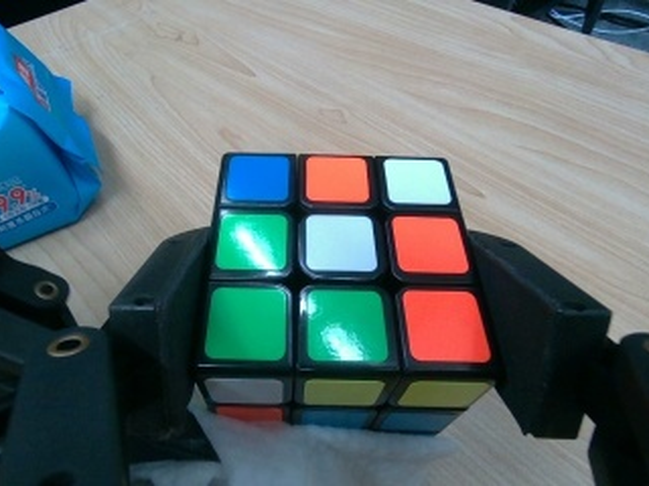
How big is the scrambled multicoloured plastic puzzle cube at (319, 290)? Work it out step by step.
Actual size ≈ 4.8 cm
Endpoints: (207, 285), (480, 298)
Apparent size = √((480 - 207)² + (298 - 285)²) = 273 px
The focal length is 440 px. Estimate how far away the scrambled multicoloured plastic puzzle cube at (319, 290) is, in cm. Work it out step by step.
Depth = focal length · actual size / apparent size = 440 · 4.8 / 273 = 7.7 cm
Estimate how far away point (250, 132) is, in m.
0.265
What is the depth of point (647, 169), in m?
0.221
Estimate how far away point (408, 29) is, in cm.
33.7
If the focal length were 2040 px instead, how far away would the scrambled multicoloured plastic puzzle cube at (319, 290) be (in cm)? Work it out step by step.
Depth = focal length · actual size / apparent size = 2040 · 4.8 / 273 = 35.9 cm
